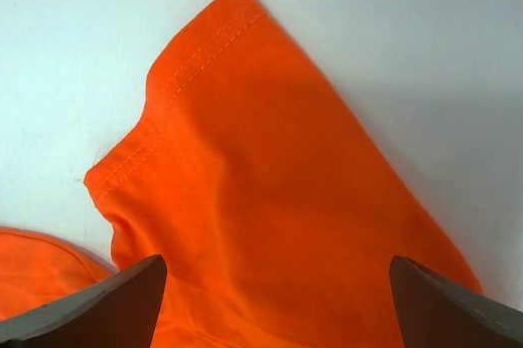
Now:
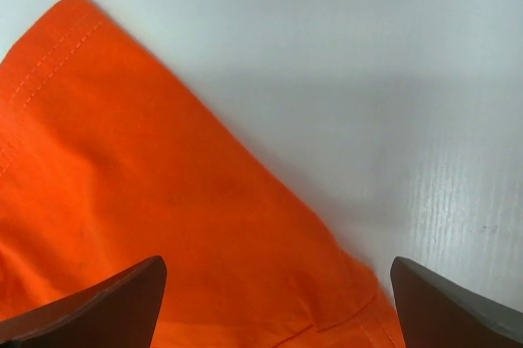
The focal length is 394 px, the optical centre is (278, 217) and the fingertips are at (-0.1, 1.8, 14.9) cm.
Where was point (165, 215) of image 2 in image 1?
[289, 222]
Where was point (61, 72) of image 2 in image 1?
[213, 65]
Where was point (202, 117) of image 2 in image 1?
[345, 123]
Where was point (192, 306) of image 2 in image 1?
[300, 324]
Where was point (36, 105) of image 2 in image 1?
[185, 95]
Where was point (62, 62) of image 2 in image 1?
[215, 55]
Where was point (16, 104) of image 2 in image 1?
[168, 93]
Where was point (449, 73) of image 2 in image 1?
out of view
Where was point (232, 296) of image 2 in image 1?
[345, 324]
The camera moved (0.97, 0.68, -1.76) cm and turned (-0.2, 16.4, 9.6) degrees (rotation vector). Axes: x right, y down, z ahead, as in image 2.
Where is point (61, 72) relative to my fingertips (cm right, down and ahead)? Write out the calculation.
Match in image 1: (213, 65)
Lens distortion: small
Corrected for the turn = (213, 65) rotated by (0.2, -16.4, -9.6) degrees = (59, 72)
Disparity in x = 59 − 61 = -2 px, too small to triangulate
Depth ≈ 17.9 cm
Right of the camera = (x − centre x) × depth / focal length = (61 − 278) × 17.9 / 394 = -9.9 cm
Down from the camera = (y − centre y) × depth / focal length = (72 − 217) × 17.9 / 394 = -6.6 cm
Offset = (right, down, depth) − fingertips = (-9.9, -6.6, 17.9) − (-0.1, 1.8, 14.9) = (-9.8, -8.4, 3.0) cm
Between the fingers? no
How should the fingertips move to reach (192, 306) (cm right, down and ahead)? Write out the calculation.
Match in image 1: (300, 324)
Lens distortion: small
Corrected for the turn = (300, 324) rotated by (0.2, -16.4, -9.6) degrees = (204, 329)
Disparity in y = 329 − 306 = 23 px
Pixels from centre = 329 − 217 = 112 px
Depth = (focal length × move down − pixels from centre × move ahead) / disparity = (394 × 0.68 − 112 × (-1.76)) / 23 = (267.92 − (-197.12)) / 23 = 465.04 / 23 = 20.2 cm
Right of the camera = (x − centre x) × depth / focal length = (192 − 278) × 20.2 / 394 = -4.4 cm
Down from the camera = (y − centre y) × depth / focal length = (306 − 217) × 20.2 / 394 = 4.6 cm
Offset = (right, down, depth) − fingertips = (-4.4, 4.6, 20.2) − (-0.1, 1.8, 14.9) = (-4.3, 2.8, 5.3) cm
Between the fingers? no
